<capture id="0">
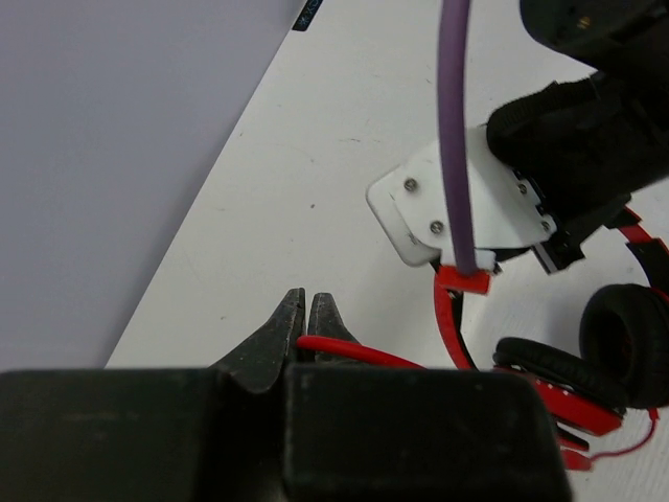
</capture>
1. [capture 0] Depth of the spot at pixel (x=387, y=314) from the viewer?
49.7 cm
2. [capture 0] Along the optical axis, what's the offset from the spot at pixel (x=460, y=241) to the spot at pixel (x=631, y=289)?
14.3 cm
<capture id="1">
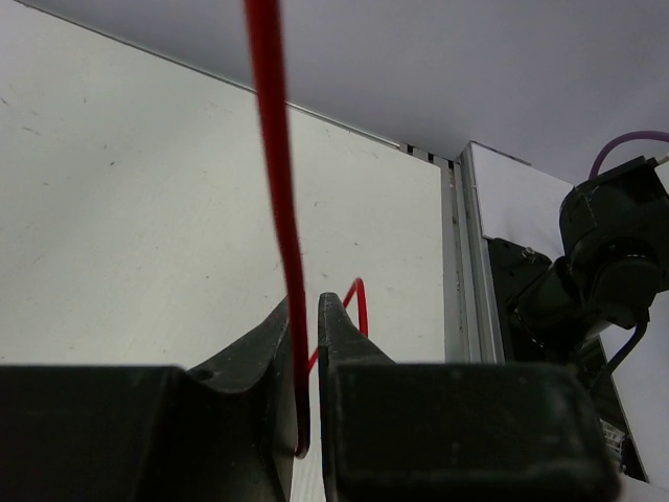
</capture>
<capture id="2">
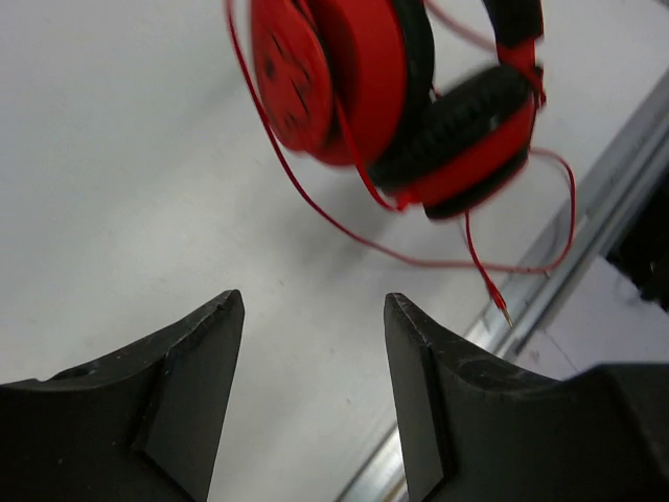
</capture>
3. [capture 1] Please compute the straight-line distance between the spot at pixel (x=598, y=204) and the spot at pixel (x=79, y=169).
38.3 cm
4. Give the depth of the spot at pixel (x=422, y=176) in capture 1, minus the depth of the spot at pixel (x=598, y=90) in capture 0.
30.1 cm
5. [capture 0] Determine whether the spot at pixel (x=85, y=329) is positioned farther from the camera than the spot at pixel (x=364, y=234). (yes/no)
yes
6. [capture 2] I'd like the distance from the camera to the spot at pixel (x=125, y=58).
38.1 cm
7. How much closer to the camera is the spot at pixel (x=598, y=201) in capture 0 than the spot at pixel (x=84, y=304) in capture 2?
12.4 cm
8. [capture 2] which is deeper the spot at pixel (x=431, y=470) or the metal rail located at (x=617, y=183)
the metal rail located at (x=617, y=183)
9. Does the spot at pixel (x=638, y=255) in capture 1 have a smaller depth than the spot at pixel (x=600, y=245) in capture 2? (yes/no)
yes
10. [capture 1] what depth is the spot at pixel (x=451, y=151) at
56.0 cm
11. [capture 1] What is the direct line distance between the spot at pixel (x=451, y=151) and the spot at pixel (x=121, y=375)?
57.8 cm
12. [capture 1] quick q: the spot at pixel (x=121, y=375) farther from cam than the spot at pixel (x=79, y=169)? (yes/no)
no
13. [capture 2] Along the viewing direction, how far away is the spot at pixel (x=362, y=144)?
19.1 cm
